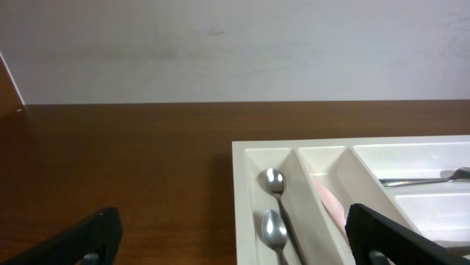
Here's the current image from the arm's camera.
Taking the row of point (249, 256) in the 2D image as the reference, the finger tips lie above it.
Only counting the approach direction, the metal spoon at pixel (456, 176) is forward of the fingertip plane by 21.9 cm.
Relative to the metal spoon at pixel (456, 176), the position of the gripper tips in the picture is lower.
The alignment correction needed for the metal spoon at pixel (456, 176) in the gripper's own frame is 33.1 cm right and 14.1 cm down.
